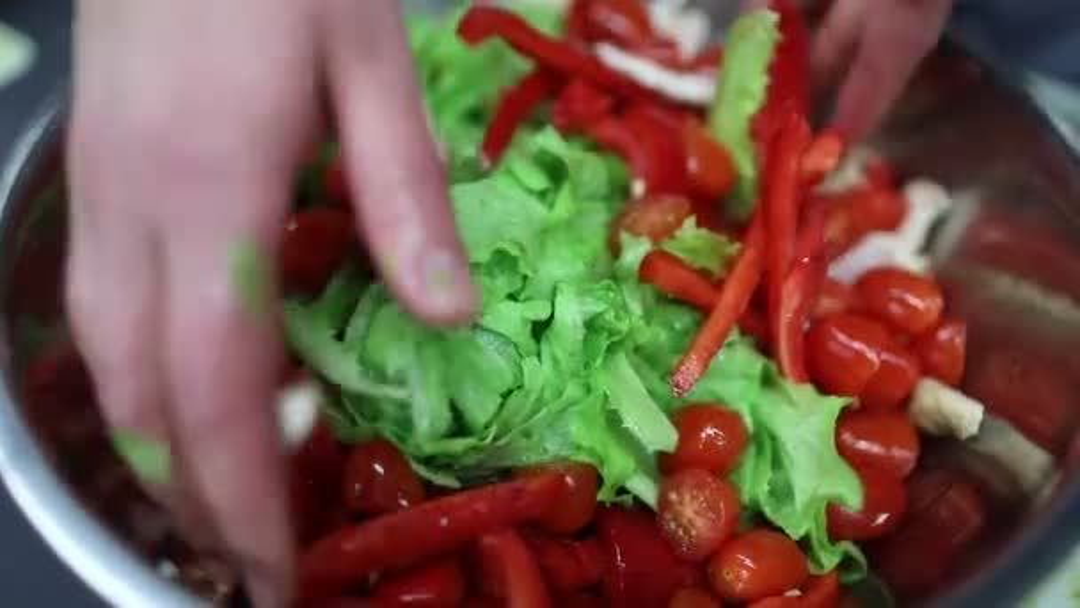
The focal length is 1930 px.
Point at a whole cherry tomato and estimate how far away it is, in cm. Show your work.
Pixel: (707, 440)
Edges: (661, 457), (745, 425)
Size in pixels = sqrt((745 - 661)^2 + (457 - 425)^2) = 90 px
Actual size ≈ 2.6 cm
Depth = focal length * actual size / size in pixels = 1930 * 2.6 / 90 = 55.8 cm
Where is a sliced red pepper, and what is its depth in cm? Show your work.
Pixel: (782, 212)
Edges: (773, 351), (789, 111)
Size in pixels = sqrt((789 - 773)^2 + (351 - 111)^2) = 241 px
Actual size ≈ 7.6 cm
Depth = focal length * actual size / size in pixels = 1930 * 7.6 / 241 = 60.9 cm
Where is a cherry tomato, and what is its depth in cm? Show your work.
Pixel: (757, 566)
Edges: (709, 575), (805, 557)
Size in pixels = sqrt((805 - 709)^2 + (575 - 557)^2) = 98 px
Actual size ≈ 2.8 cm
Depth = focal length * actual size / size in pixels = 1930 * 2.8 / 98 = 55.1 cm
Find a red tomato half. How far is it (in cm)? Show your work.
Pixel: (697, 512)
Edges: (693, 559), (702, 470)
Size in pixels = sqrt((702 - 693)^2 + (559 - 470)^2) = 89 px
Actual size ≈ 2.6 cm
Depth = focal length * actual size / size in pixels = 1930 * 2.6 / 89 = 56.4 cm
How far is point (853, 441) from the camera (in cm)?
59.5
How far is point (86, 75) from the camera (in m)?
0.428
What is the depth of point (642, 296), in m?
0.593
